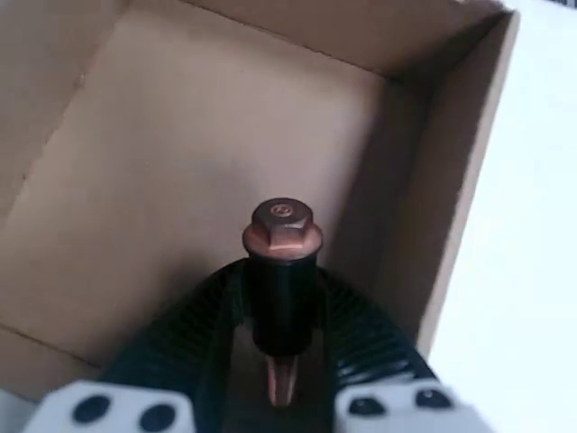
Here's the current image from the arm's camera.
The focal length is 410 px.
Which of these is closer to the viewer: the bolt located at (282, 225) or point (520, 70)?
the bolt located at (282, 225)
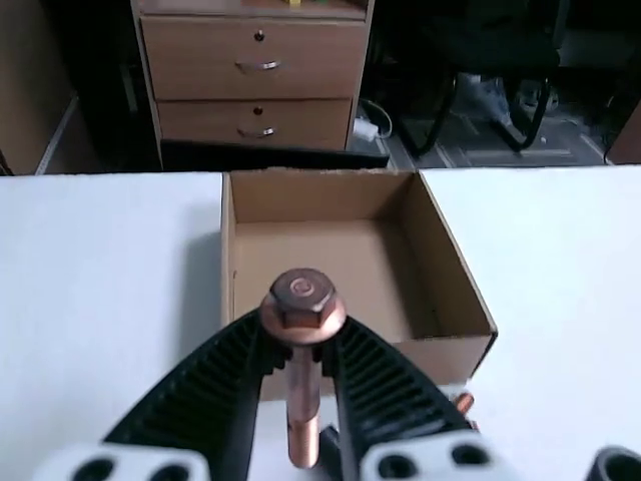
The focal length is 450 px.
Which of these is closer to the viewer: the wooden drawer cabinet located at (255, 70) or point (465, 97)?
the wooden drawer cabinet located at (255, 70)
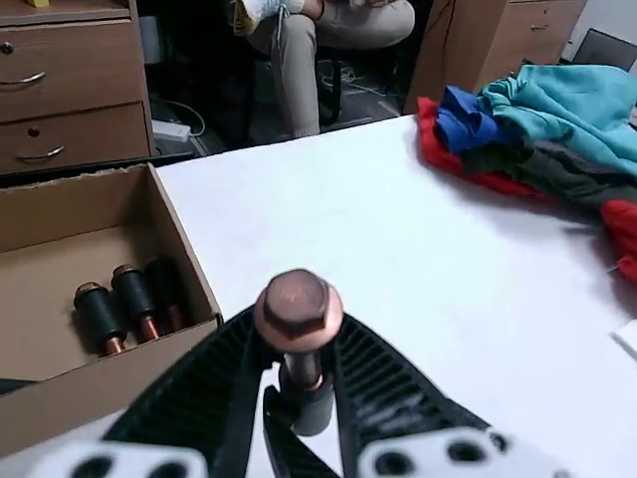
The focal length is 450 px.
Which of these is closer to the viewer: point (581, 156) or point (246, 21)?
point (581, 156)
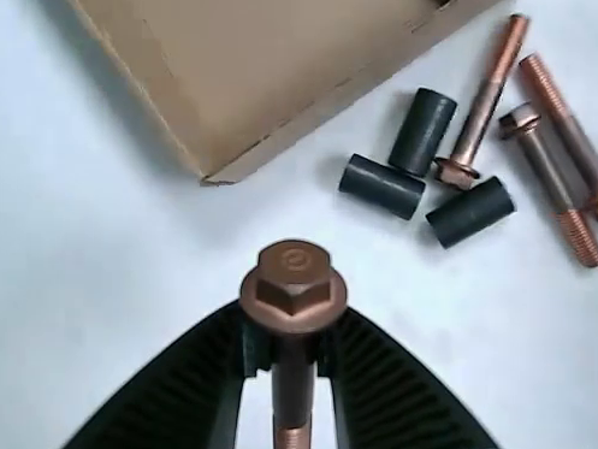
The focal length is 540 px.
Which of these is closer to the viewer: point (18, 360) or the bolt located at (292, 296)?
the bolt located at (292, 296)
